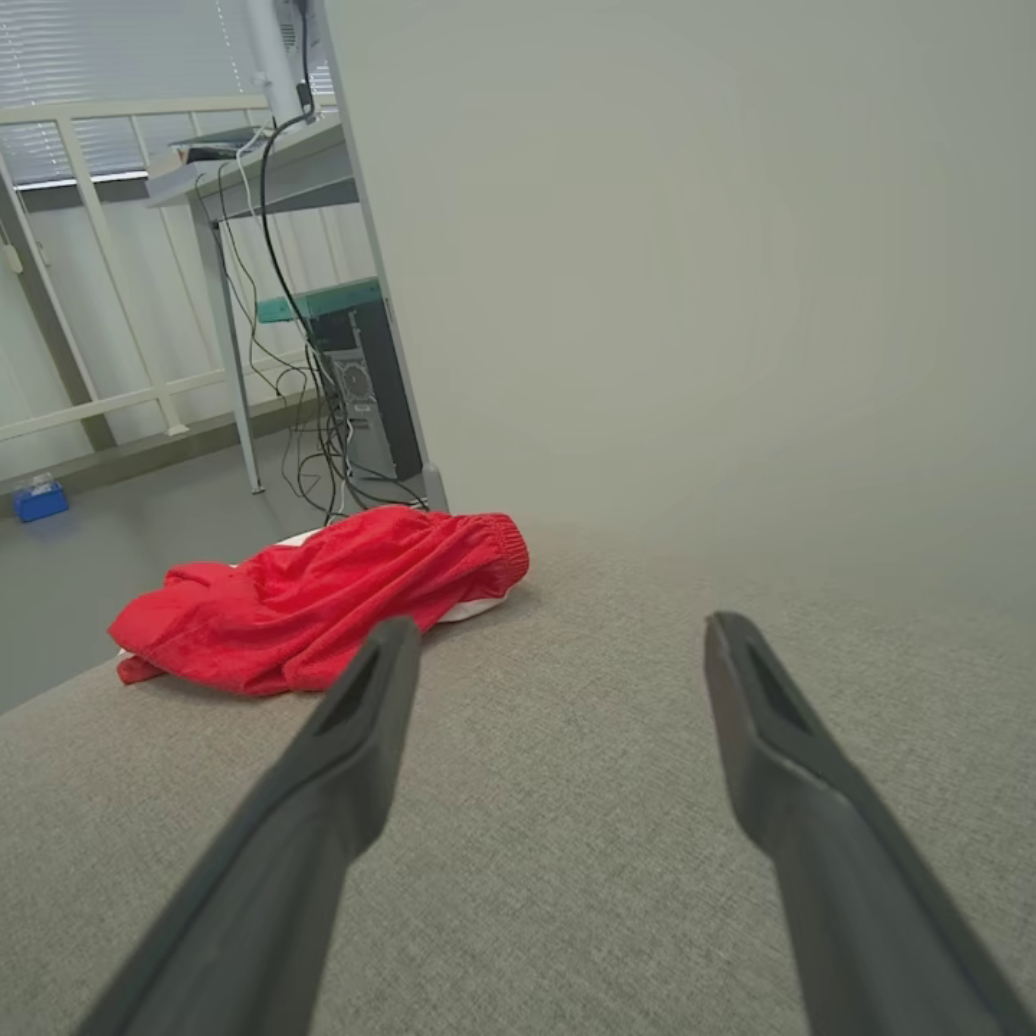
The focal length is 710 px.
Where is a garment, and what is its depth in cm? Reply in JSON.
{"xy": [255, 628], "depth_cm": 35.9}
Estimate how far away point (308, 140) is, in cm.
106.7
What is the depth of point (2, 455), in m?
2.09
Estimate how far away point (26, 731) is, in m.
0.40
